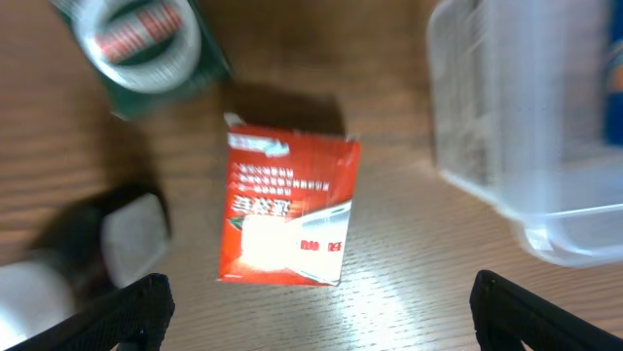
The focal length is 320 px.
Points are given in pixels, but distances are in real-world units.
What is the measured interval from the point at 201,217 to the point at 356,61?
135 mm

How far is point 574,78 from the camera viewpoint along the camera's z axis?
198 millimetres

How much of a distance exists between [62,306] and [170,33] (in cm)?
12.2

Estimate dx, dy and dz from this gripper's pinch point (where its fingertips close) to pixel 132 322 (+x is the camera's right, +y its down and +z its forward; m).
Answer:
(-0.043, 0.002, -0.019)

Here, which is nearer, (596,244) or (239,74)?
(239,74)

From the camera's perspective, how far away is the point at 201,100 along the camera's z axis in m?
0.186

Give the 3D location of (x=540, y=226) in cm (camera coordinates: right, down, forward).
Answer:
(15.6, 3.5, 21.6)

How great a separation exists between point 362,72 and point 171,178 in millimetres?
132

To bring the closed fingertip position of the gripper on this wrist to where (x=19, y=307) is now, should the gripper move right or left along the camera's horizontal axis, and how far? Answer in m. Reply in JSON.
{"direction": "left", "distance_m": 0.090}

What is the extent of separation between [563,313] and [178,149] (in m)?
0.188

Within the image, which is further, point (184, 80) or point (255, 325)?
point (255, 325)

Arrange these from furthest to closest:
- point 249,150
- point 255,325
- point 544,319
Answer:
point 255,325, point 249,150, point 544,319

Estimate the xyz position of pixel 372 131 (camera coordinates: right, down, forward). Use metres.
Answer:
(0.036, -0.028, 0.196)

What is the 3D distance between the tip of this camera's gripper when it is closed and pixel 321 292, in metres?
0.127

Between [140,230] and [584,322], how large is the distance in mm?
174

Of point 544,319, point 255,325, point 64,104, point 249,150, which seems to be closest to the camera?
point 544,319

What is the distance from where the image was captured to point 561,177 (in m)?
0.210

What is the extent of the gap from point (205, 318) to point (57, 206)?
11.6cm

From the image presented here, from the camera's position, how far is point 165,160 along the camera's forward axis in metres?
0.190

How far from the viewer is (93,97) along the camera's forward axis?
18.1 centimetres

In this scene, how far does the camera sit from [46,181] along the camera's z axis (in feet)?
0.617

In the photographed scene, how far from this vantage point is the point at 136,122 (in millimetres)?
185

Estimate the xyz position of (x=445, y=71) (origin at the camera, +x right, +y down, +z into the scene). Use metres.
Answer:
(0.073, -0.058, 0.175)

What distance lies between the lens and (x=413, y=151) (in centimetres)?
20.0

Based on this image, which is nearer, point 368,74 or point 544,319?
point 544,319

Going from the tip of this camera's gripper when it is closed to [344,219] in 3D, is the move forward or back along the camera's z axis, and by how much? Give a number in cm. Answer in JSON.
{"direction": "forward", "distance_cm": 7.2}

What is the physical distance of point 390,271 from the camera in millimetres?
214
